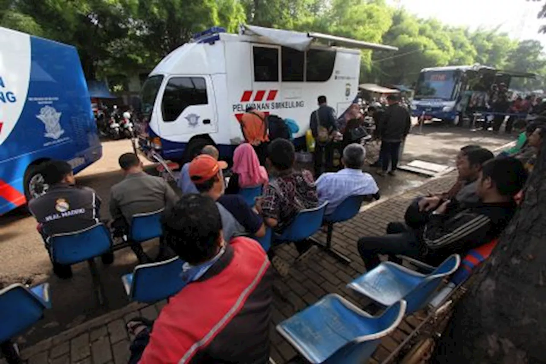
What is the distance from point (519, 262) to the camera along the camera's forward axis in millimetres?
1312

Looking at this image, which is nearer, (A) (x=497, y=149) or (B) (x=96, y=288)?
(B) (x=96, y=288)

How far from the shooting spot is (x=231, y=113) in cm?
634

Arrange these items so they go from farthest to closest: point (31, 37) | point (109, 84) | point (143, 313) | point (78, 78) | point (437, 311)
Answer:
point (109, 84) → point (78, 78) → point (31, 37) → point (143, 313) → point (437, 311)

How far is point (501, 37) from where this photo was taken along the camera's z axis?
36.4 metres

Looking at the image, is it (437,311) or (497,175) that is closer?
(437,311)

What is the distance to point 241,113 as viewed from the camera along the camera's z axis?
6.47 m

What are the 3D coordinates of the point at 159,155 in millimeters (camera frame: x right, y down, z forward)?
(-2347, -557, 5887)

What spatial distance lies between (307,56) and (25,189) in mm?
6385

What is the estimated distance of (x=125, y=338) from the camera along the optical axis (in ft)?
7.72

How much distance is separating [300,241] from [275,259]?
1.67 ft

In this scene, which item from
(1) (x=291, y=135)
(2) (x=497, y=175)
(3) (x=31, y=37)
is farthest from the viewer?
(1) (x=291, y=135)

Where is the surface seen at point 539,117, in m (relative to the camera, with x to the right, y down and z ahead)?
(3.48, -0.85, 3.71)

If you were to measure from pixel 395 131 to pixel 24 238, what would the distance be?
6733 mm

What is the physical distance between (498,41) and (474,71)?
107 feet

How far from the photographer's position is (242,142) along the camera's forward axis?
651cm

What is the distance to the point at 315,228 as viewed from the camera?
9.37ft

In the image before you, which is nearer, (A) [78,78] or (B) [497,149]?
(A) [78,78]

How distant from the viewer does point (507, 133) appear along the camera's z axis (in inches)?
504

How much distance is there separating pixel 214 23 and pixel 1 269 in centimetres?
1162

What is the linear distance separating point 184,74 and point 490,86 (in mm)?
16139

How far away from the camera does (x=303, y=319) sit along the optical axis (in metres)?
1.81

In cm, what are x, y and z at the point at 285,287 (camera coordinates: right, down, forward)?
(13, 109, 292)
